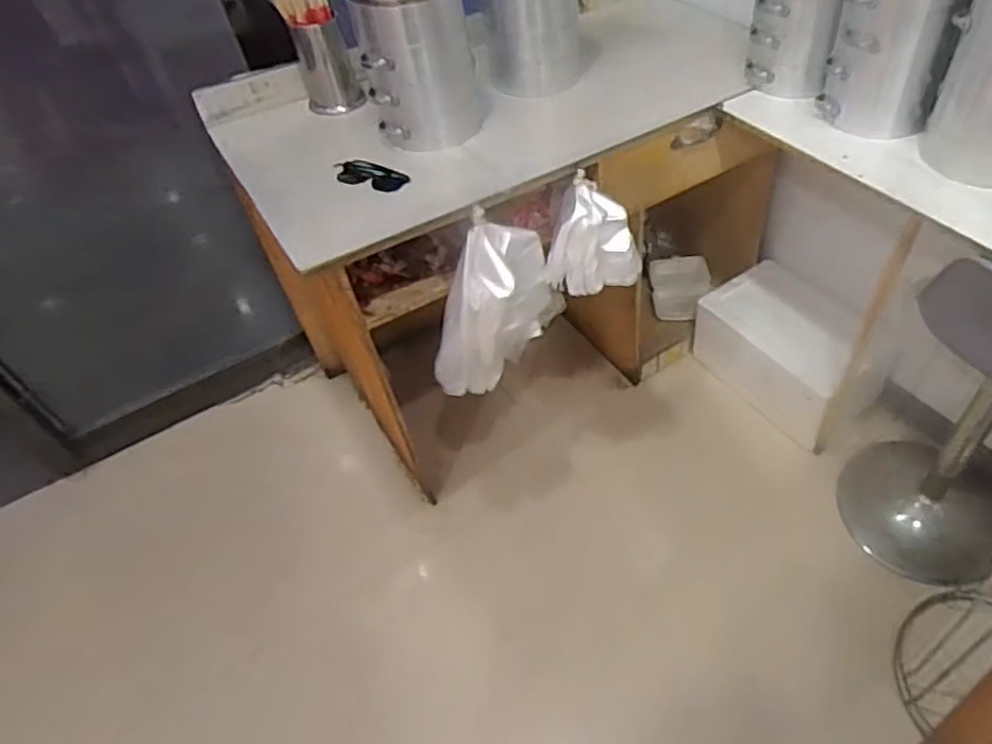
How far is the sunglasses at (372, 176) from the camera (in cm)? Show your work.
Edges: (337, 168), (408, 184)
Actual size ≈ 13.1 cm
Size in the image = √((408 − 337)² + (184 − 168)²) = 73 px
Focal length ≈ 660 px
Depth = focal length × actual size / size in the image = 660 × 13.1 / 73 = 118.4 cm
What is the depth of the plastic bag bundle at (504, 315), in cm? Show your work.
Edges: (526, 229), (475, 396)
Actual size ≈ 32.3 cm
Size in the image = √((526 − 475)² + (396 − 229)²) = 175 px
Depth = focal length × actual size / size in the image = 660 × 32.3 / 175 = 121.8 cm
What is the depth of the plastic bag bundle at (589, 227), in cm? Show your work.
Edges: (583, 172), (583, 298)
Actual size ≈ 23.5 cm
Size in the image = 298 − 172 = 126 px
Depth = focal length × actual size / size in the image = 660 × 23.5 / 126 = 123.1 cm
